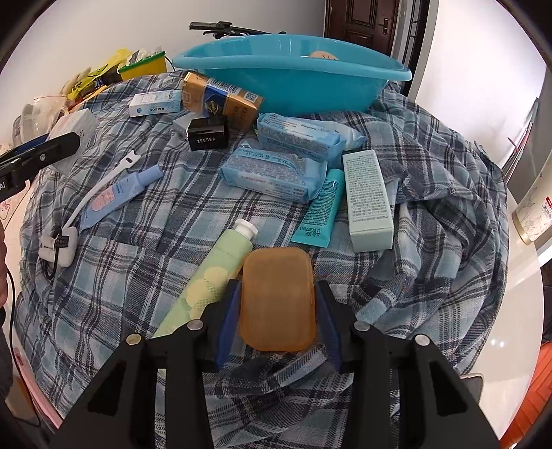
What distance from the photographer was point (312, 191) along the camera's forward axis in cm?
15.8

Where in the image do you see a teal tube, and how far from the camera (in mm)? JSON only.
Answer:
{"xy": [321, 207], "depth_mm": 150}

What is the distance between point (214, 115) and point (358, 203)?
0.607ft

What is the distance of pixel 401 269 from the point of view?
0.372 feet

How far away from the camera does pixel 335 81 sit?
0.535 ft

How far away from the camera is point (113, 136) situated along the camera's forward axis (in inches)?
9.16

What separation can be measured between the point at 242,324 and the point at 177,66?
0.862 ft

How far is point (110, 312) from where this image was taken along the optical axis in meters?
0.116

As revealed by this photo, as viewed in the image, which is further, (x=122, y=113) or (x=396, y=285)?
(x=122, y=113)

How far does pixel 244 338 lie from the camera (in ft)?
0.327

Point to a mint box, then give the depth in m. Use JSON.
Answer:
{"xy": [367, 200], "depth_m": 0.129}

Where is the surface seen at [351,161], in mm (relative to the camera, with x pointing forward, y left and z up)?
(155, -61, 55)

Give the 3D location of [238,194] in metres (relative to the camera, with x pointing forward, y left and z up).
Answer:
(0.177, 0.031, 0.031)

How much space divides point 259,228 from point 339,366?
0.373 ft

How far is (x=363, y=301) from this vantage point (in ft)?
0.415

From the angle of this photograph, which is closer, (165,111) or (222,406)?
(222,406)

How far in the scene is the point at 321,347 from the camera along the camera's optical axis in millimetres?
92

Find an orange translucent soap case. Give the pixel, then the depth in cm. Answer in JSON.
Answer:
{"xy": [278, 297], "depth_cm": 10.7}

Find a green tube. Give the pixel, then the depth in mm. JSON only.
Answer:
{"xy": [210, 280], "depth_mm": 117}

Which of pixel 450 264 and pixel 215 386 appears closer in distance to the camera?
pixel 215 386

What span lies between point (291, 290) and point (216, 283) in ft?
0.144

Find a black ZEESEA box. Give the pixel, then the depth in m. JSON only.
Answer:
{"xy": [207, 138], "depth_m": 0.196}
